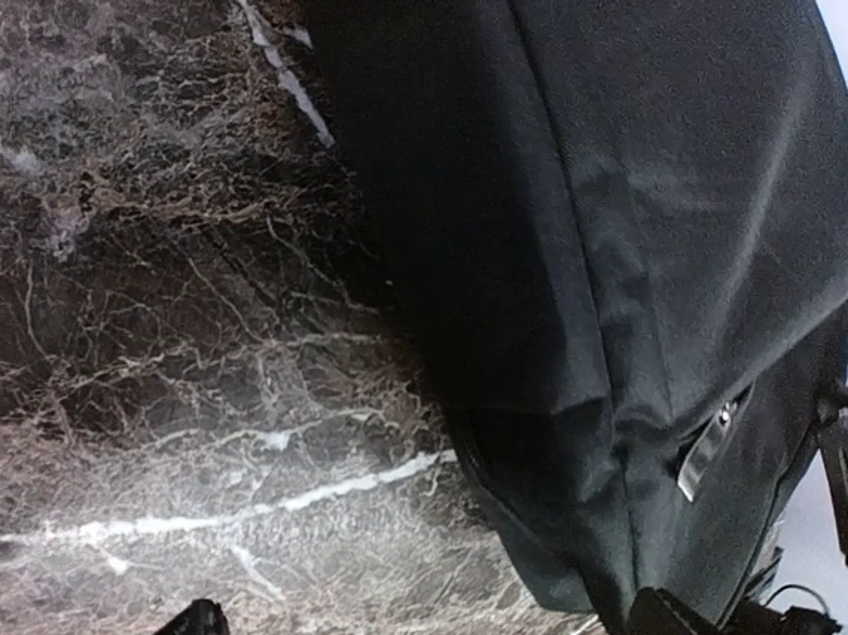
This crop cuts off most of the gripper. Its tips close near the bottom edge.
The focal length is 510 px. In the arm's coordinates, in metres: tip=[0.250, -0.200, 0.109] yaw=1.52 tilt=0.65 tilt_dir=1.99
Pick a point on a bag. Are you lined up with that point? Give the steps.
Bag: pixel (618, 201)
Going straight down, the gripper lands at: (282, 485)
Gap right in the picture ≈ 0.048 m
Gap up in the picture ≈ 0.086 m
Picture right, in the arm's axes = (cos(yaw), sin(yaw)) = (cos(1.52), sin(1.52)) = (0.051, 0.999)
Picture up, in the arm's axes = (-sin(yaw), cos(yaw)) = (-0.999, 0.051)
Move = gap right · picture right + gap up · picture up = 0.048 · (0.051, 0.999) + 0.086 · (-0.999, 0.051) = (-0.083, 0.052) m
Target = tip + move = (0.250, -0.200) + (-0.083, 0.052) = (0.167, -0.148) m
Length of the move = √((-0.083)² + 0.052²) = 0.098 m
Lined up (within 0.02 m)? 0.098 ≥ 0.02, so no
